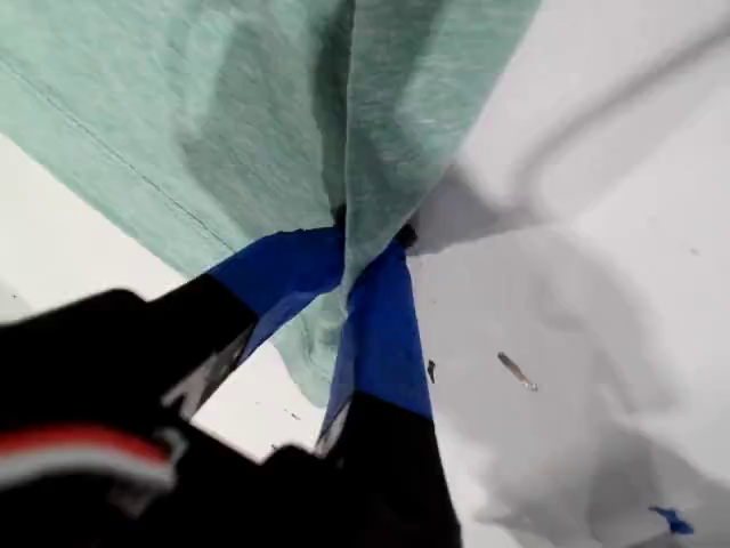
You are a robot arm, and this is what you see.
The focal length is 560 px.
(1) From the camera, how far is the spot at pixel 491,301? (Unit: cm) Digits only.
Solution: 14.1
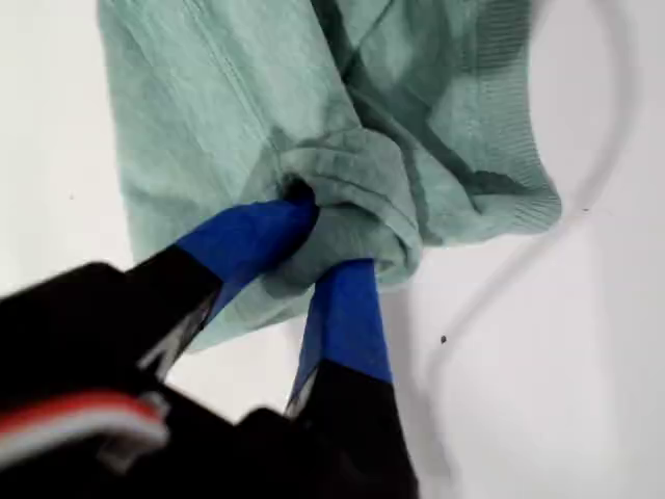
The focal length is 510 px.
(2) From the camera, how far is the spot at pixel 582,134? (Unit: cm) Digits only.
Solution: 16.8
